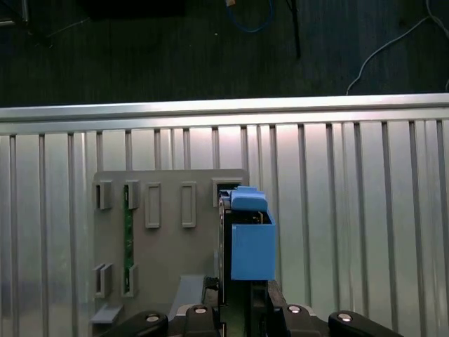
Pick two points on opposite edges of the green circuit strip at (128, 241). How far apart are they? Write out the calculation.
Physical span ≈ 13.1 cm
Edge pixels: (128, 187), (128, 291)
Span in pixels = 291 - 187 = 104 px
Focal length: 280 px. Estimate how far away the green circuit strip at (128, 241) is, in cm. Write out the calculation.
Depth = focal length × physical span / span in pixels = 280 × 13.1 / 104 = 35.3 cm
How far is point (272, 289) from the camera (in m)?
0.13
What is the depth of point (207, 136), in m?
0.38
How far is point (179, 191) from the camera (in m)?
0.37
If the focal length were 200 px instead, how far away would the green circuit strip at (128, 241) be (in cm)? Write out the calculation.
Depth = focal length × physical span / span in pixels = 200 × 13.1 / 104 = 25.2 cm
